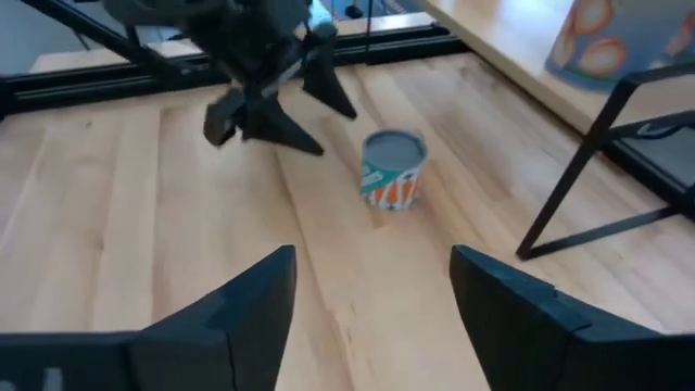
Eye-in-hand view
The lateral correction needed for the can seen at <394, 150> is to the right.
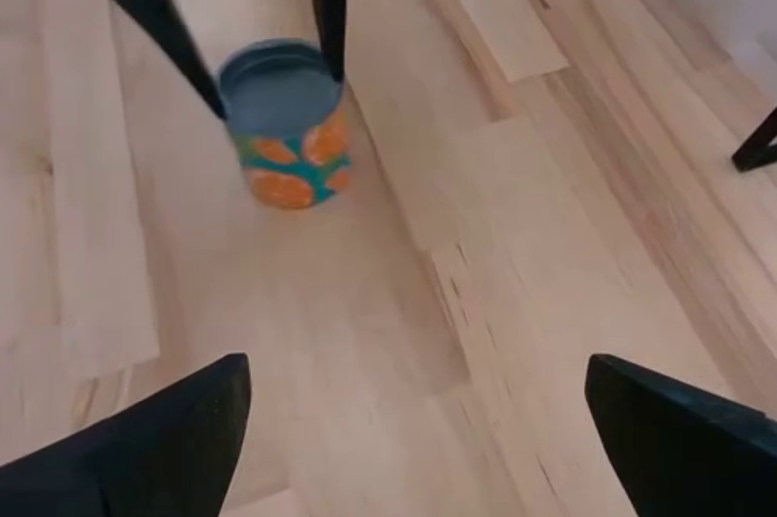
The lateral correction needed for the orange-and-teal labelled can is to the left.
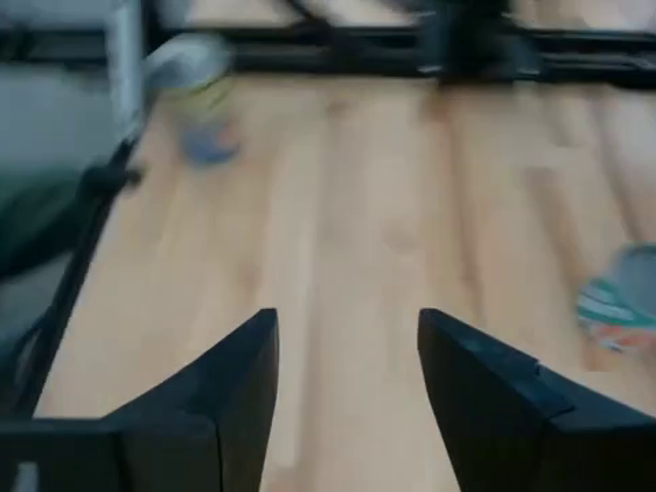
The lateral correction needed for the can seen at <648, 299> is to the right.
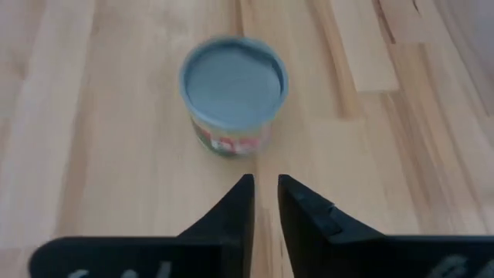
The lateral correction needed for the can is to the left.
